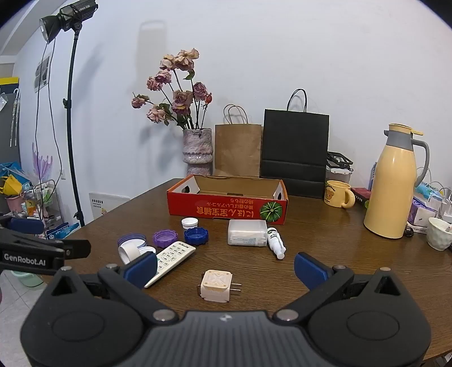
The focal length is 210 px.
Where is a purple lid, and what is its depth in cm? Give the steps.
Pixel: (165, 237)
Endpoints: (152, 238), (177, 238)
Size in pixels = 177 − 152 = 25 px
Actual size ≈ 5.2 cm
Distance = focal length × actual size / size in pixels = 210 × 5.2 / 25 = 43.7 cm
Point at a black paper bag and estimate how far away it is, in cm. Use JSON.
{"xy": [295, 138], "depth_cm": 71.9}
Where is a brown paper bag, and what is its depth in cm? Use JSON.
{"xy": [237, 142], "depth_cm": 83.0}
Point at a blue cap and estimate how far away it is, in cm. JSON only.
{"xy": [195, 236], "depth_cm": 45.2}
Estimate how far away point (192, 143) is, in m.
0.818
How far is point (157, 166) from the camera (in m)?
1.045
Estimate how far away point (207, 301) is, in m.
0.291
